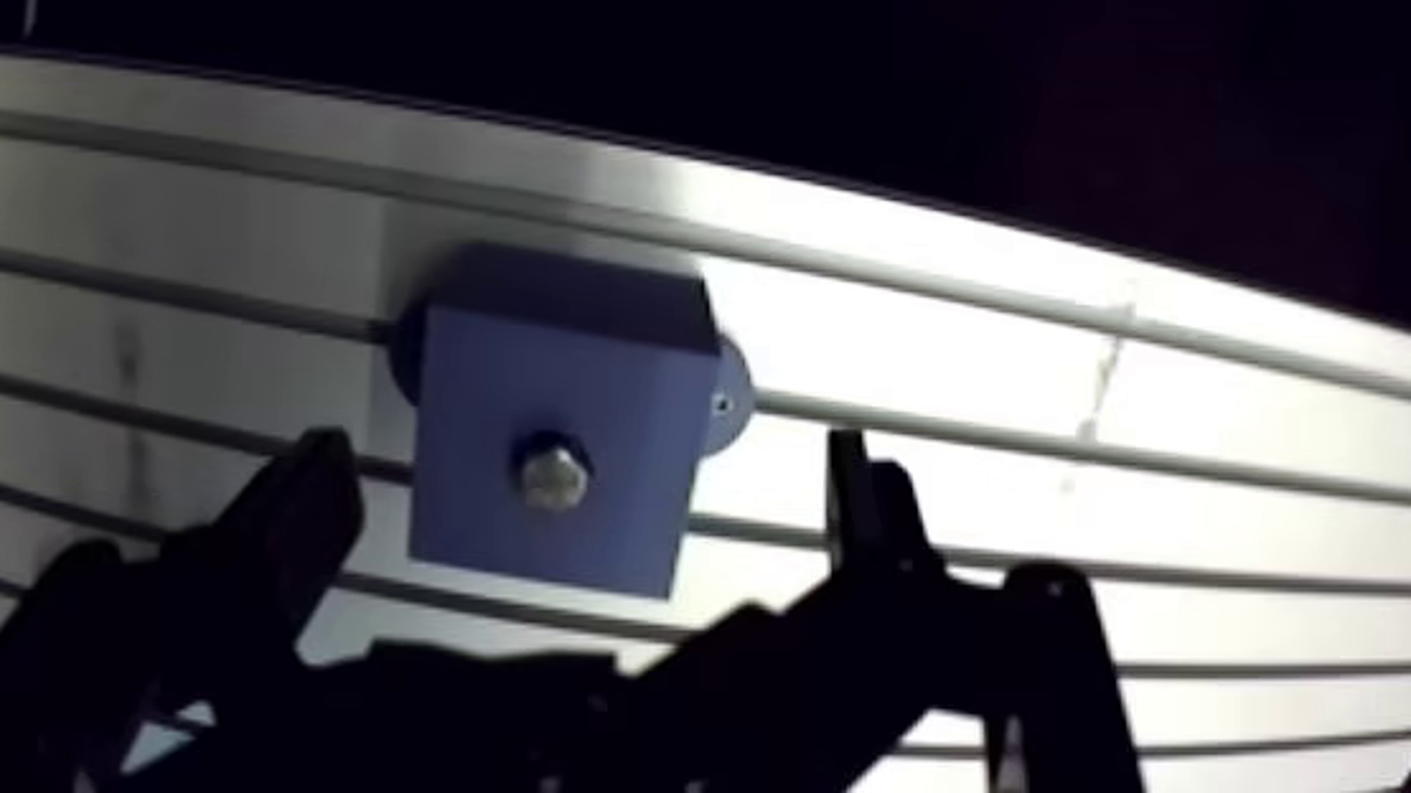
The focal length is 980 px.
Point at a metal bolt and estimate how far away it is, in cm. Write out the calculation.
Location: (552, 474)
Opposite edges: (519, 479), (588, 479)
Span in pixels = 588 - 519 = 69 px
Real span ~ 1.7 cm
Depth = focal length * real span / span in pixels = 980 * 1.7 / 69 = 24.1 cm
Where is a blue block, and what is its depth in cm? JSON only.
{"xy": [570, 339], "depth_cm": 23.7}
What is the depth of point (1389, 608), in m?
0.40
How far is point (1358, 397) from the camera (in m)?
0.35
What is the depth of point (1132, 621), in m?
0.38
